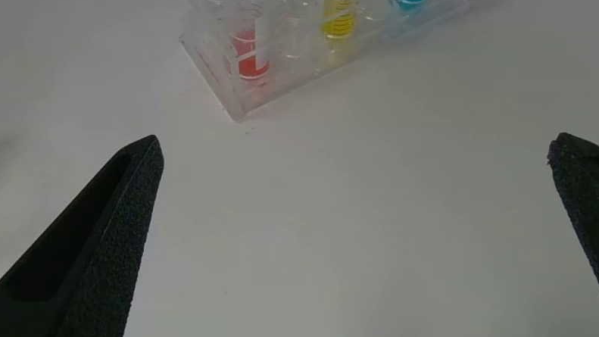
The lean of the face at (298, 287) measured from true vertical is 90 deg.
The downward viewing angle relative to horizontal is 65 deg.
